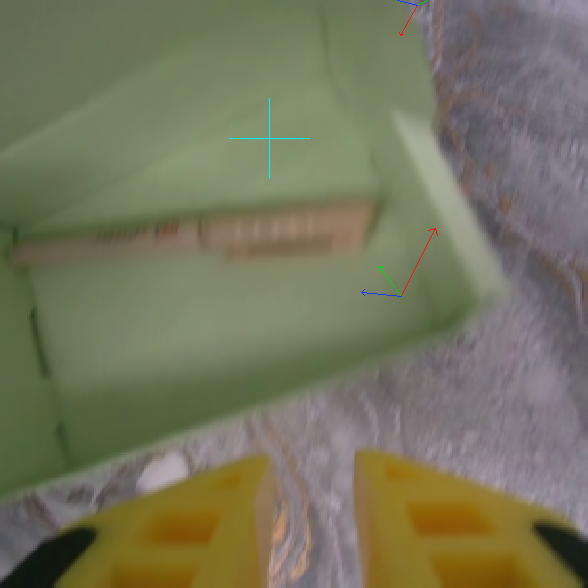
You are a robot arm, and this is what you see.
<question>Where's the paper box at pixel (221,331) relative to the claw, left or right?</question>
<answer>left</answer>
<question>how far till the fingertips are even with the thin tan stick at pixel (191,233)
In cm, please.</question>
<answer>8.8 cm</answer>
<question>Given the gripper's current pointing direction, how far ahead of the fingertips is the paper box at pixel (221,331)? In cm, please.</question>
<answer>8.0 cm</answer>
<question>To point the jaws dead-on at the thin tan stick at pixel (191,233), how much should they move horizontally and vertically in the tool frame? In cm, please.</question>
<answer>4.1 cm to the left, 2.1 cm up</answer>
